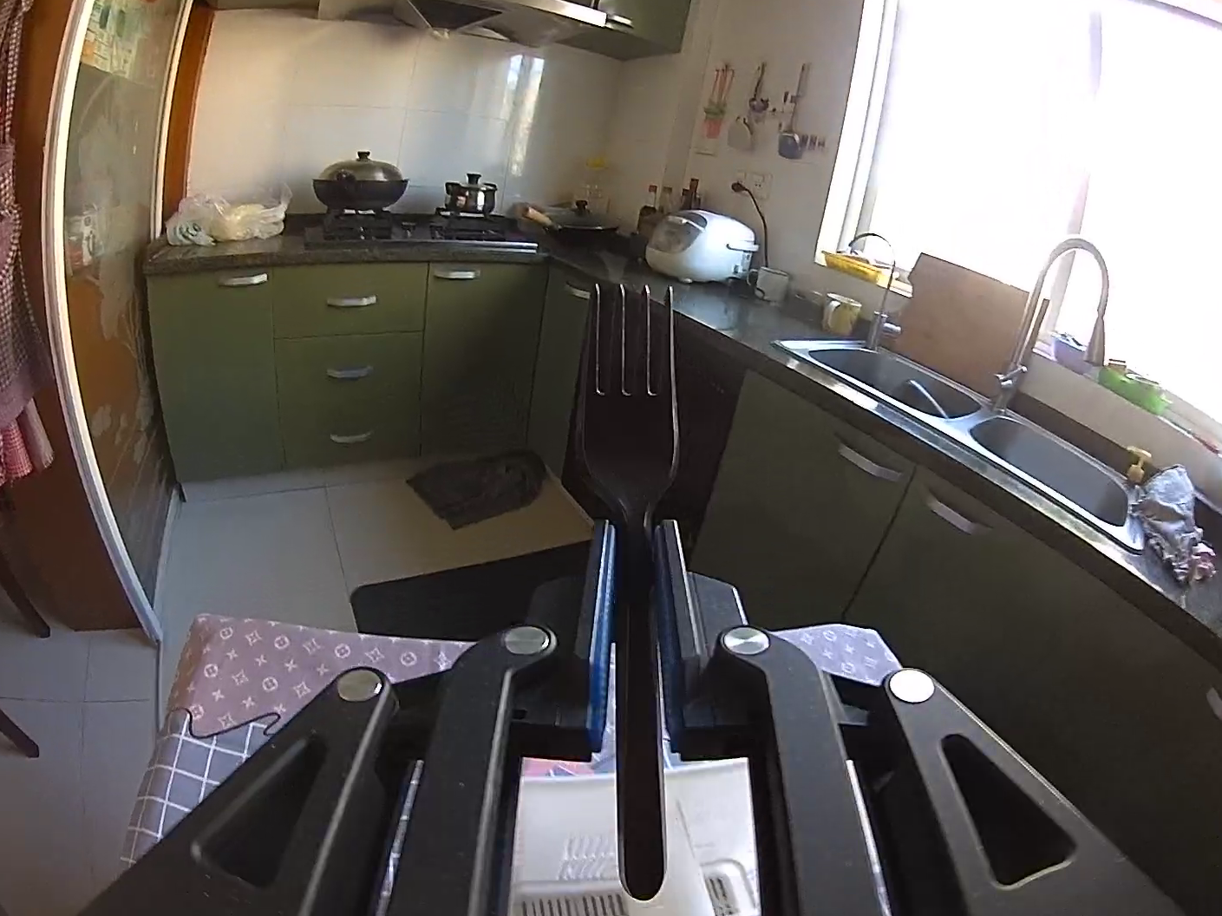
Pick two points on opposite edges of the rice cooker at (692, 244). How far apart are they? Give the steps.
Actual size: about 31.3 cm
Edges: (651, 234), (751, 259)
Size in pixels = sqrt((751 - 651)^2 + (259 - 234)^2) = 103 px
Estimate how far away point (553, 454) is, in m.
1.80
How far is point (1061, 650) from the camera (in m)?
0.52
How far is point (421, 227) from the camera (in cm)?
155.8
